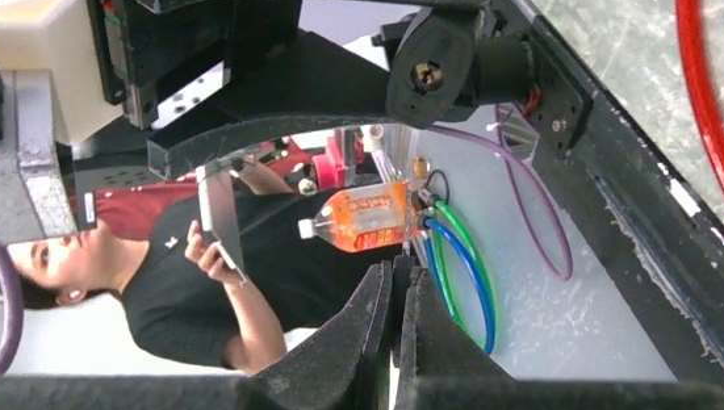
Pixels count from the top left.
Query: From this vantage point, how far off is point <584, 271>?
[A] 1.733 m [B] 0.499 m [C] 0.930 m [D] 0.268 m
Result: B
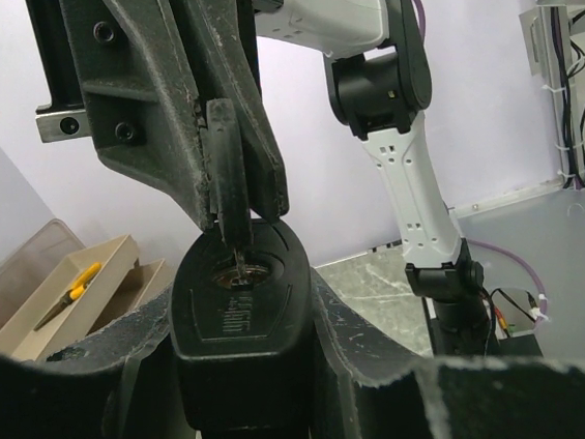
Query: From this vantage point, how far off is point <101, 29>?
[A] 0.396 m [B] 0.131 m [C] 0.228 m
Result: B
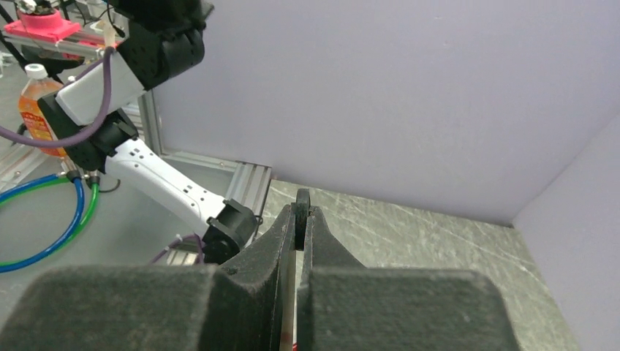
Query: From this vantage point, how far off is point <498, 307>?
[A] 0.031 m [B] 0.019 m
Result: A
